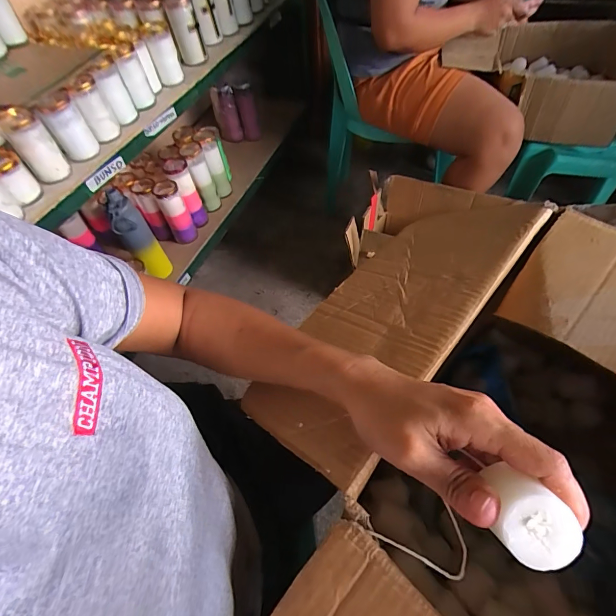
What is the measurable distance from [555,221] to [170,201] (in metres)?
0.986

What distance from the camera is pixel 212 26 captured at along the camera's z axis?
45.20 inches

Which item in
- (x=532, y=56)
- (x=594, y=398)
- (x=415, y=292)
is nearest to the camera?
(x=415, y=292)

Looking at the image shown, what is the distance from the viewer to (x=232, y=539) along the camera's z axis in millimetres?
323

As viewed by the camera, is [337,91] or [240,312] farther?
[337,91]

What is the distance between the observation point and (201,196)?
1.267 m

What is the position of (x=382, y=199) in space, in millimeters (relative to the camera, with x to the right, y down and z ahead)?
(232, -337, 1159)

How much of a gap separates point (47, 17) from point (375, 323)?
1248 millimetres

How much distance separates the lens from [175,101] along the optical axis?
97.6 centimetres

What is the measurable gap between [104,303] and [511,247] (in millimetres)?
389

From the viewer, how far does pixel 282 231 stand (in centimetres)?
141.5

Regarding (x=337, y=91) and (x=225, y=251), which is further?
(x=225, y=251)

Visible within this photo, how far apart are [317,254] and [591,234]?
3.374 feet

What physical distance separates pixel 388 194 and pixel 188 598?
109.1 centimetres

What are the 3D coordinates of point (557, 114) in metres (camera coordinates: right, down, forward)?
(0.607, -0.472, 0.911)

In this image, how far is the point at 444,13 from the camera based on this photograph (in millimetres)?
870

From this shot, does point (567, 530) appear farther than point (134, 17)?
No

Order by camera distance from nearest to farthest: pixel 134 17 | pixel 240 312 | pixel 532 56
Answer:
pixel 240 312, pixel 134 17, pixel 532 56

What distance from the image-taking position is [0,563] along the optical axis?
0.525 ft

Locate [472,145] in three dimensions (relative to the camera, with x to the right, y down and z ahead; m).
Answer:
(0.412, -0.407, 0.934)

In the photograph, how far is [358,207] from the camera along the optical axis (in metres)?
1.515

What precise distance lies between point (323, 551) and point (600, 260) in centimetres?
39.4

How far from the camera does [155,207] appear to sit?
1137 mm
